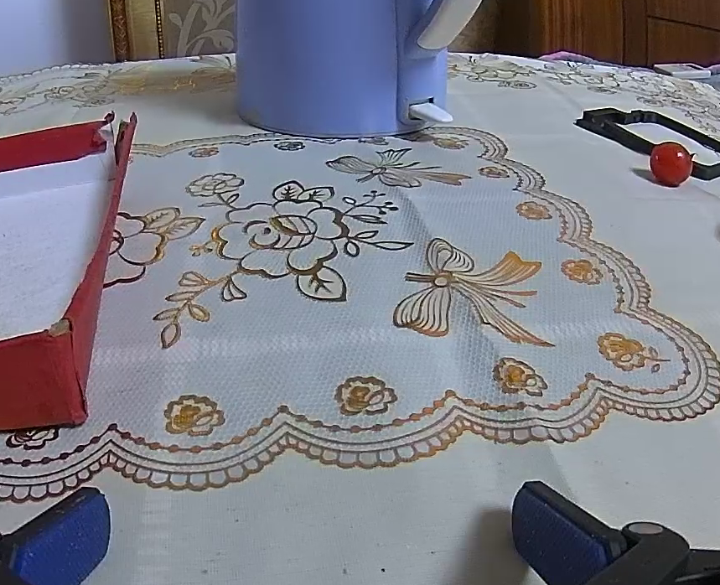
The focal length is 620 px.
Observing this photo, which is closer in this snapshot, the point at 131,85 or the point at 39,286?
the point at 39,286

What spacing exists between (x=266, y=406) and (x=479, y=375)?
0.067m

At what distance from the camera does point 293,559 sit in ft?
0.450

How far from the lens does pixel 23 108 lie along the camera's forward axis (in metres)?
0.459

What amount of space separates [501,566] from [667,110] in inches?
19.44

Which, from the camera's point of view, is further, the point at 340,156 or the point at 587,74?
the point at 587,74

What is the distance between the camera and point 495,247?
10.44 inches

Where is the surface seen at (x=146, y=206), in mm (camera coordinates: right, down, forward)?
(-104, -43, 293)

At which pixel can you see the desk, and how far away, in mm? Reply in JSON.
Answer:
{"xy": [488, 422], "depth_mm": 178}

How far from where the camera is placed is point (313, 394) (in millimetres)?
187

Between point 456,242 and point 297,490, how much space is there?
144 millimetres

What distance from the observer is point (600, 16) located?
3.060ft

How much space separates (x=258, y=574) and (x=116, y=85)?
1.580 ft

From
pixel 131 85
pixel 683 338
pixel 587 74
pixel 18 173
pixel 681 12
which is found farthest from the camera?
pixel 681 12

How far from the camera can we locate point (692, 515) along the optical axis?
0.148 meters

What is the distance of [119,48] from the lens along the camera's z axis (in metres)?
0.779

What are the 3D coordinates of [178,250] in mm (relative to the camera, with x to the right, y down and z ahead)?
(-76, -19, 257)

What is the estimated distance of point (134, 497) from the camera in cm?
15.0

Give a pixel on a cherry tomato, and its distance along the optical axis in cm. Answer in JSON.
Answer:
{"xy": [670, 164], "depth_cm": 33.9}
